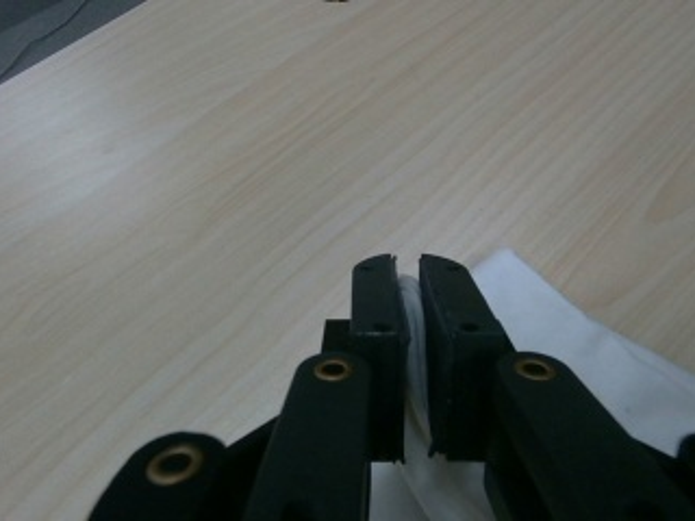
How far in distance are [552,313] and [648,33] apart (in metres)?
0.21

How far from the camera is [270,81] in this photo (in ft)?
0.98

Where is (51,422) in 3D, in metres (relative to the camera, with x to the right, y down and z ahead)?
(-0.132, 0.072, 0.215)

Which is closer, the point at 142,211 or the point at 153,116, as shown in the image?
the point at 142,211

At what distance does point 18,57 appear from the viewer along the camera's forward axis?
4.507 feet

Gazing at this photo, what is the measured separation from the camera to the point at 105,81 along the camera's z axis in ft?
1.01

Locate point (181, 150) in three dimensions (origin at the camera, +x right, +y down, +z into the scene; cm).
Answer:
(-9.6, -6.4, 27.8)

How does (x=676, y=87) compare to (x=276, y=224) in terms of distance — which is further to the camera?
(x=676, y=87)

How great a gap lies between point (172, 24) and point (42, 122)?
107mm

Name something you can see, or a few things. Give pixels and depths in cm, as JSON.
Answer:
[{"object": "white cloth", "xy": [585, 350], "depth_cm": 20.2}, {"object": "table", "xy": [237, 163], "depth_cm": 27.0}]

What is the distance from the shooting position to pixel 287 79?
29.7 cm

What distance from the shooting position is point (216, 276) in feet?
0.79

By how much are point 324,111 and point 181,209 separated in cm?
10.1

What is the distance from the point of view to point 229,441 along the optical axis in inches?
8.11

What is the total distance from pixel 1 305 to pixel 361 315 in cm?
23.8

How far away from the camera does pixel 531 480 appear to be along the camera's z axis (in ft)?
0.20

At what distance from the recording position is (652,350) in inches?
8.11

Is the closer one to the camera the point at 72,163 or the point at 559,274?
the point at 559,274
